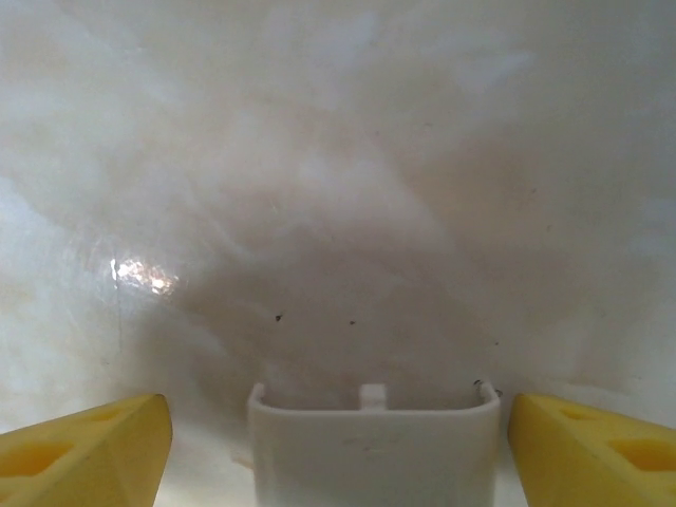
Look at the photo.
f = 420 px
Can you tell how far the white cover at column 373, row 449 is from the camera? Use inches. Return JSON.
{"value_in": 3.3}

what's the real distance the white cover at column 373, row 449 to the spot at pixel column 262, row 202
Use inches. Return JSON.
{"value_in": 2.2}

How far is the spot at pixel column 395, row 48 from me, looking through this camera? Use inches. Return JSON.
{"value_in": 3.2}

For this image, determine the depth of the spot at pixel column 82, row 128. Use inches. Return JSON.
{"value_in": 3.4}

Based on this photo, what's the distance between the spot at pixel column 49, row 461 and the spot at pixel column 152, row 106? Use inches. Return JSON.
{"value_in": 2.7}

